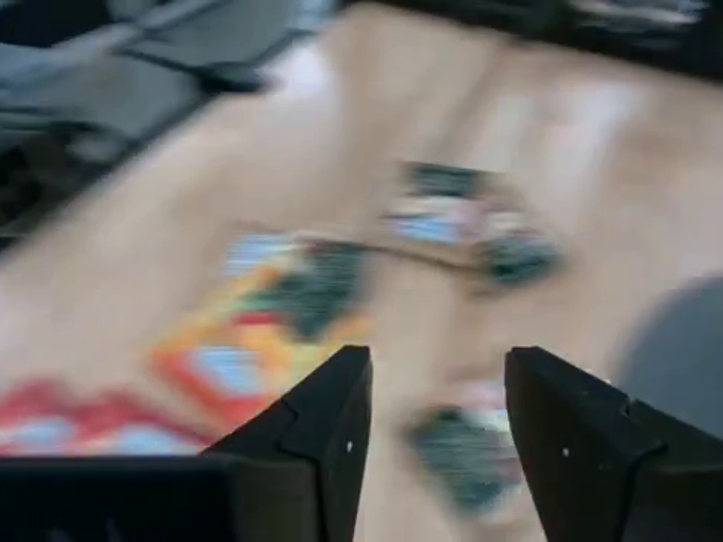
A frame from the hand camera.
The approach-axis offset between the TCP and the green sachet located at (457, 219) is 192 mm.
The left/right gap between the gripper fingers and the green sachet located at (457, 219) measures 29 mm to the right.
